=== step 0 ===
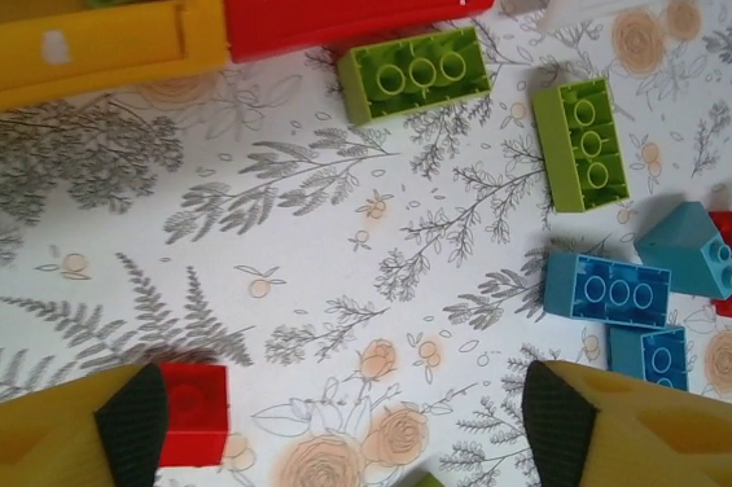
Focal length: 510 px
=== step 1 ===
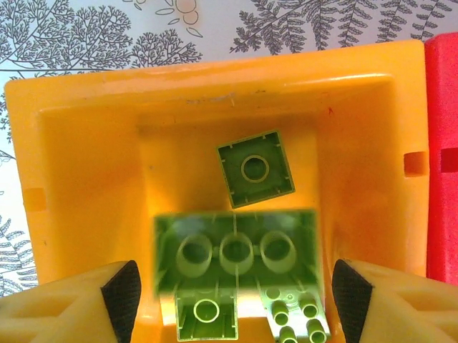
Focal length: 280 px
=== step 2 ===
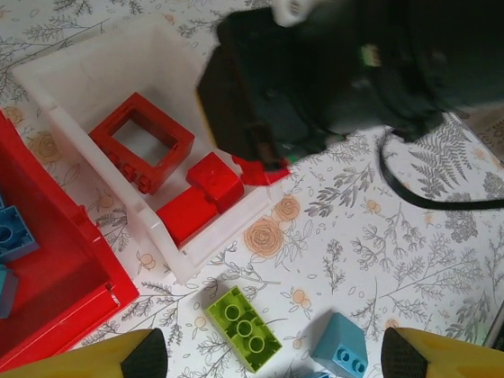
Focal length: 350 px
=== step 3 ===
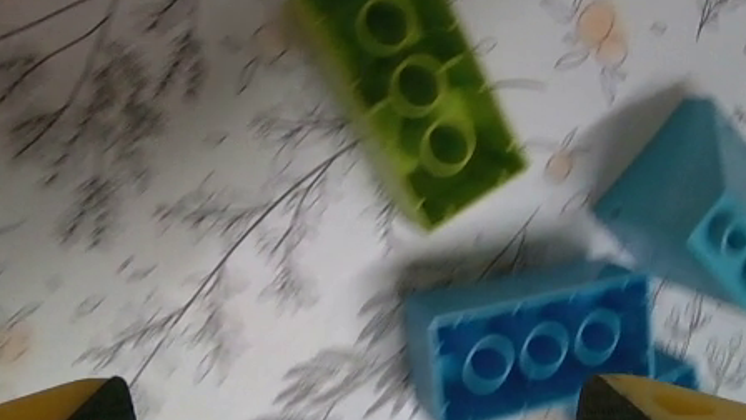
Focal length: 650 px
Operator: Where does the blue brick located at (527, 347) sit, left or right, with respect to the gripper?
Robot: Right
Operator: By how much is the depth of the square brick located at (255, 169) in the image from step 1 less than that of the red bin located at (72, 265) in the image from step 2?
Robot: 13.7cm
